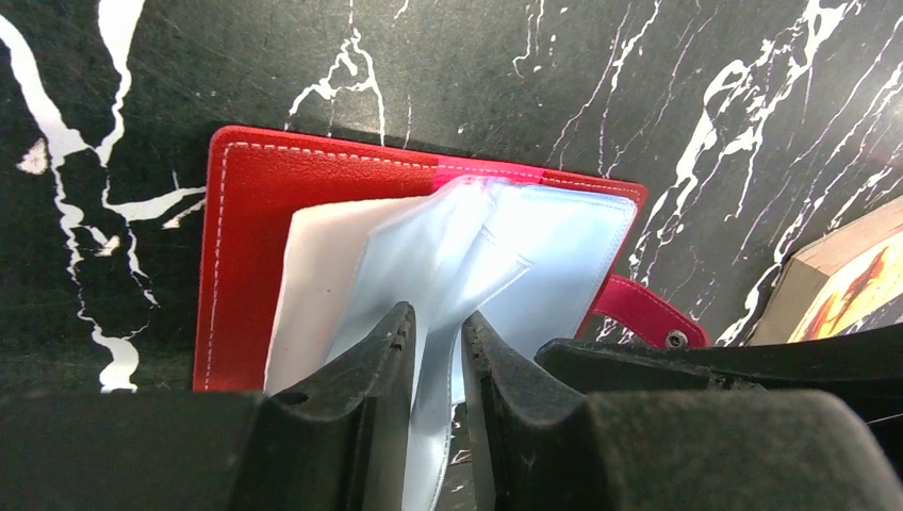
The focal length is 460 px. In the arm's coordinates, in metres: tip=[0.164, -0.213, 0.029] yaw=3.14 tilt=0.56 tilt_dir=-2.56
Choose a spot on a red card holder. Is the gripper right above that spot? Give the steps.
Red card holder: pixel (280, 172)
Where the gripper would land: (431, 308)
Error right in the image ≈ -0.037 m
Error up in the image ≈ 0.052 m
Image right, in the arm's axes = (cos(yaw), sin(yaw)) = (cos(3.14), sin(3.14)) = (-1.000, 0.002)
Image up, in the arm's axes = (-sin(yaw), cos(yaw)) = (-0.002, -1.000)
Move = error right * image right + error up * image up = -0.037 * (-1.000, 0.002) + 0.052 * (-0.002, -1.000) = (0.037, -0.052) m
Goal = tip + move = (0.164, -0.213) + (0.037, -0.052) = (0.201, -0.265) m
Length of the move = sqrt(0.037^2 + (-0.052)^2) = 0.064 m
Lined up (within 0.02 m)? 0.064 >= 0.02, so no
